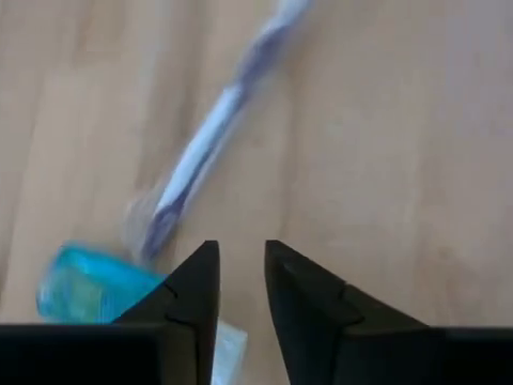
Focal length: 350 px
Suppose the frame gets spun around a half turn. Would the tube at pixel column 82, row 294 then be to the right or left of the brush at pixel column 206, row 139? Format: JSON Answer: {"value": "right"}
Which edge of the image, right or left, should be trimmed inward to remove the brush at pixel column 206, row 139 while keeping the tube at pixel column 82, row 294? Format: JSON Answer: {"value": "right"}
